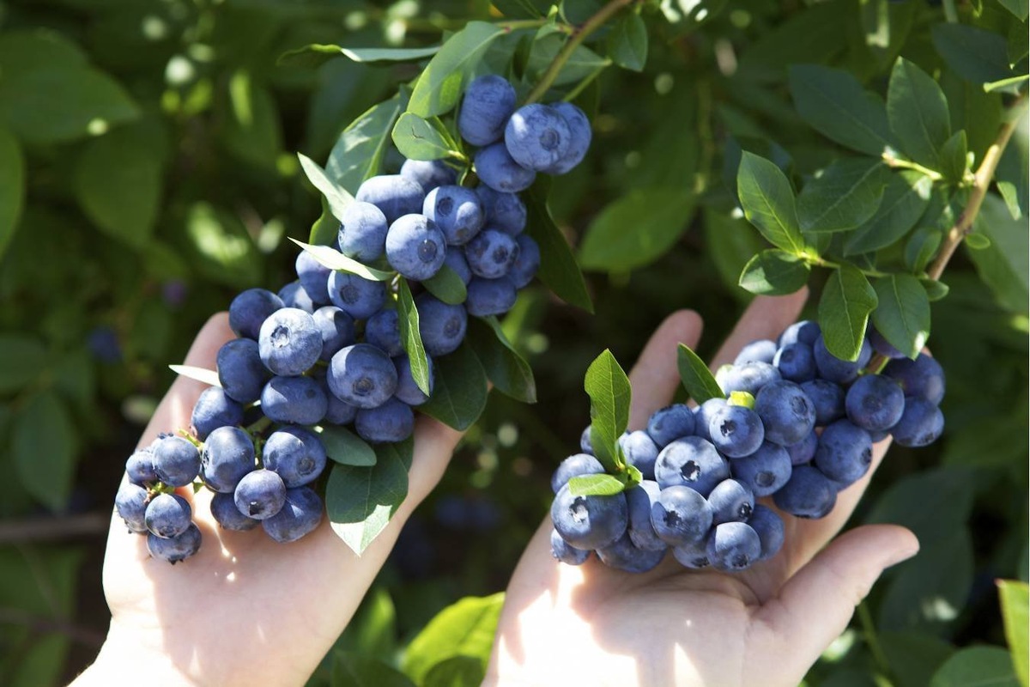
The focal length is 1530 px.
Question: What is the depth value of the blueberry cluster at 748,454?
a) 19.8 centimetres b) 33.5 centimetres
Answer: b) 33.5 centimetres

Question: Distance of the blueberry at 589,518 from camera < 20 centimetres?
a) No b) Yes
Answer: a) No

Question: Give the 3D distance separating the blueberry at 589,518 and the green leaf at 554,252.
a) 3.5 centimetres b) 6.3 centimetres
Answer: b) 6.3 centimetres

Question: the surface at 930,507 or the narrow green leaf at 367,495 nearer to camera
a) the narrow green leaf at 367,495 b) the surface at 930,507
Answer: a) the narrow green leaf at 367,495

